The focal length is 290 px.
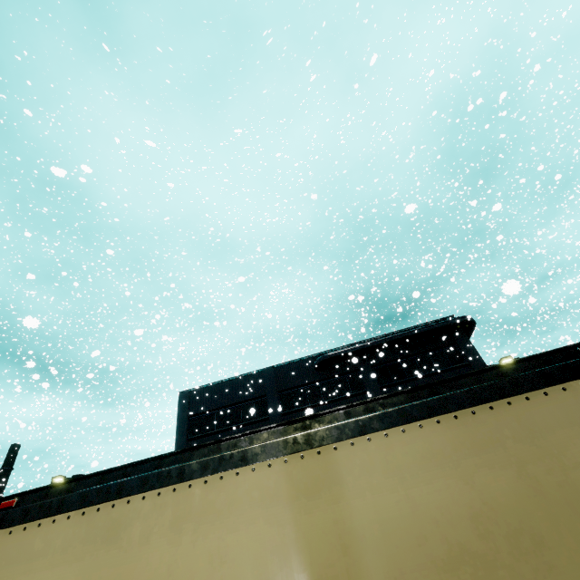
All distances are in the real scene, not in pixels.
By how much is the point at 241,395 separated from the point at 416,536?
24898mm

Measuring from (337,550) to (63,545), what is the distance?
1925 millimetres

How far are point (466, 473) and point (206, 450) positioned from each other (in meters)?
1.79

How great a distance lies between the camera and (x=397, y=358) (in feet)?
77.7

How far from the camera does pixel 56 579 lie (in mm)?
1931

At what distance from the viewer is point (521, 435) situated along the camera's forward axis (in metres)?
1.82

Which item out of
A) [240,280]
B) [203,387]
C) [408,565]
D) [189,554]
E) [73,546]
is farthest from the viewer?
[203,387]

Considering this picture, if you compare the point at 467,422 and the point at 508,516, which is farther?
the point at 467,422

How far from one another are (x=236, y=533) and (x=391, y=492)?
102 cm

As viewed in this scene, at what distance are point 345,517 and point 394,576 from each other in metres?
0.34

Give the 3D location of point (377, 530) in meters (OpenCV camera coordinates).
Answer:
(0.52, 1.42, 1.71)

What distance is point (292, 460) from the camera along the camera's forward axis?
80.0 inches

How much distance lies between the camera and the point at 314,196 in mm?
6742

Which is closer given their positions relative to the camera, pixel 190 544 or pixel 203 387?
pixel 190 544

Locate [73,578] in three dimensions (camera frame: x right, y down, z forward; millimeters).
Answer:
(-1424, 1902, 1911)

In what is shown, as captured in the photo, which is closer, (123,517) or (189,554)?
(189,554)

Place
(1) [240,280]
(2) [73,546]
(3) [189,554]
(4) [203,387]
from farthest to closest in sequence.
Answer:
1. (4) [203,387]
2. (1) [240,280]
3. (2) [73,546]
4. (3) [189,554]

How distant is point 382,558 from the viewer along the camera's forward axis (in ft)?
5.35

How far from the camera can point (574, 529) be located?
153cm

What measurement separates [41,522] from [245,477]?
5.28ft

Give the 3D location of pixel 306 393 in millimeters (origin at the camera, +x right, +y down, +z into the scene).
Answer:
(1374, 8504, 23766)

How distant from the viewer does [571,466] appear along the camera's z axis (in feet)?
5.52

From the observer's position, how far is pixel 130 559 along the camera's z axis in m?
1.90
